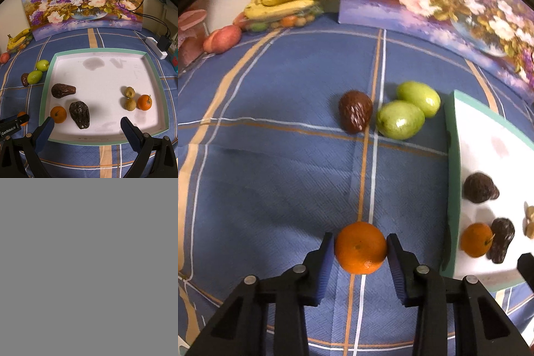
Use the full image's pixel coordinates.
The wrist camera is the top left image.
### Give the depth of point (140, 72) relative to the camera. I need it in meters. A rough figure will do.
0.20 meters from the camera.

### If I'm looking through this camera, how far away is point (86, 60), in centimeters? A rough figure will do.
23 centimeters from the camera.

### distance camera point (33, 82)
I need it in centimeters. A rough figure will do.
Point (33, 82) sits about 20 centimeters away.

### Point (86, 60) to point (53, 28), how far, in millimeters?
286 millimeters or so.

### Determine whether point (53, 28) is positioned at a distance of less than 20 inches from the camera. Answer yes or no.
Yes

